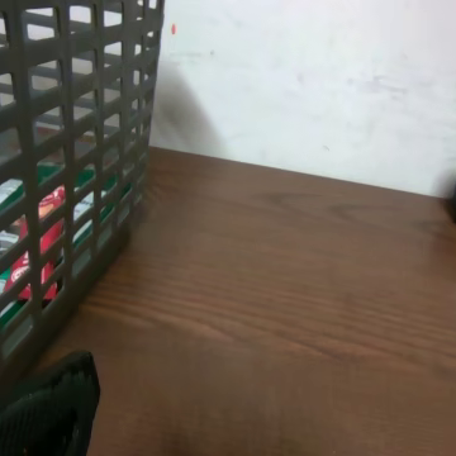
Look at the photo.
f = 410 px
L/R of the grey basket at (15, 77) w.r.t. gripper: left
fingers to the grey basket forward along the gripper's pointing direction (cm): 11.5
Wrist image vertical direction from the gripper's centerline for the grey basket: up
